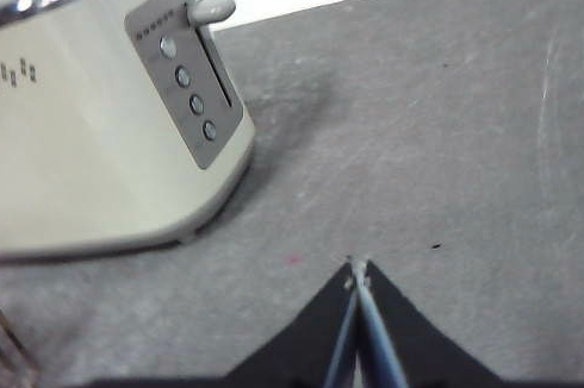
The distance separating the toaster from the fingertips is 10.0 in.
